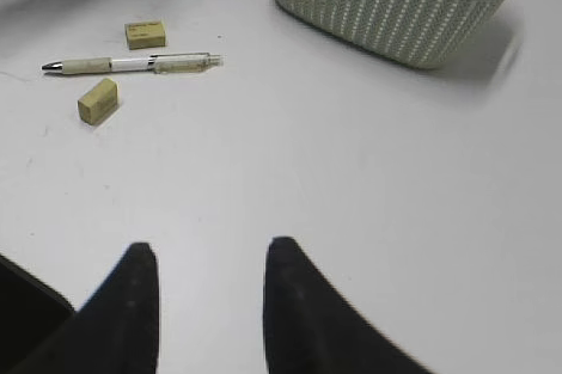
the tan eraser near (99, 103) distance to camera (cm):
43.5
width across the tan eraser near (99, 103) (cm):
3.4
